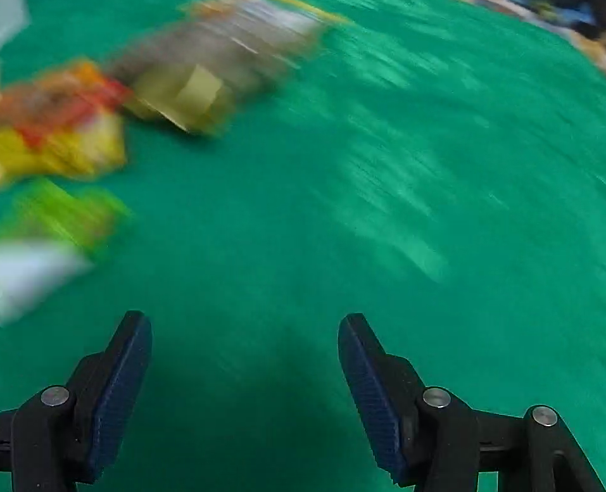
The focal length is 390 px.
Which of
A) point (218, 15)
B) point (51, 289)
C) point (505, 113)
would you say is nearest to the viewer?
point (51, 289)

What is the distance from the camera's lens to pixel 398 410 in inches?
3.06

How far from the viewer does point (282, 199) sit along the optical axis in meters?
0.206

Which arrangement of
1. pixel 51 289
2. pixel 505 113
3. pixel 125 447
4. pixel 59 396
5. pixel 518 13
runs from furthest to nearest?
pixel 518 13, pixel 505 113, pixel 51 289, pixel 125 447, pixel 59 396

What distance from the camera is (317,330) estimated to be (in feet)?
0.543

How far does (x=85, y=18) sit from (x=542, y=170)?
0.475 m

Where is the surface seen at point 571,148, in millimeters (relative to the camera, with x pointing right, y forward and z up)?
(248, 285, 80)

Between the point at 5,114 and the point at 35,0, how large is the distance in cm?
37.2

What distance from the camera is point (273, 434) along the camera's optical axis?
0.138 m

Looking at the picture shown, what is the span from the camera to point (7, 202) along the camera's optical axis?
179 mm

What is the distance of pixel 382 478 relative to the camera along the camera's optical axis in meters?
0.132

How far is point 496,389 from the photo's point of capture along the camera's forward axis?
0.158 m

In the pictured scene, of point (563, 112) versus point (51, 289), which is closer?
point (51, 289)

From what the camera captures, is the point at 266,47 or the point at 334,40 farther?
the point at 334,40

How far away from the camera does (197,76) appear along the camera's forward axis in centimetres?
19.5

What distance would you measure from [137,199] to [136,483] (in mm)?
142

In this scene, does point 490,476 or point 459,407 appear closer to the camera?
point 459,407

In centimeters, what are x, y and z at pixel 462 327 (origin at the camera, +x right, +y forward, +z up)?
(7.8, 17.5, -3.9)

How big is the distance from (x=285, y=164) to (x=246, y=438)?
149 millimetres

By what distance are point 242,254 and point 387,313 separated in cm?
7.3

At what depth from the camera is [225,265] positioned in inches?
7.02

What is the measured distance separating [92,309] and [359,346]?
120 mm

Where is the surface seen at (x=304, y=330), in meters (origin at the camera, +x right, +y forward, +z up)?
(0.001, 0.165, -0.036)
